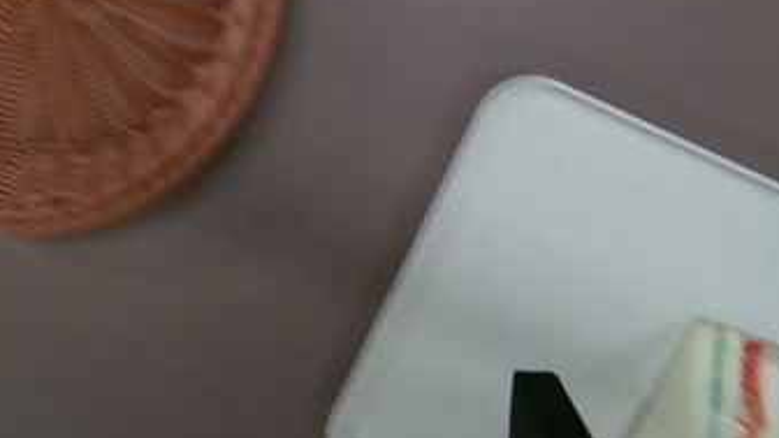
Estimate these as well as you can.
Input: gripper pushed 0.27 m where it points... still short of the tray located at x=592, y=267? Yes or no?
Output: yes
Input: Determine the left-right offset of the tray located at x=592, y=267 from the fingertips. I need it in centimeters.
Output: right: 17.1 cm
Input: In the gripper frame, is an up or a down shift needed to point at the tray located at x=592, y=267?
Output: down
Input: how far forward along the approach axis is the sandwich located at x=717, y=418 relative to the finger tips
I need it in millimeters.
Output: ~284 mm
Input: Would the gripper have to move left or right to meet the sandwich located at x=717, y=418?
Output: right
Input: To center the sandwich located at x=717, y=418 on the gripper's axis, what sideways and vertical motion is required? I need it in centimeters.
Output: right: 22.4 cm / down: 16.9 cm
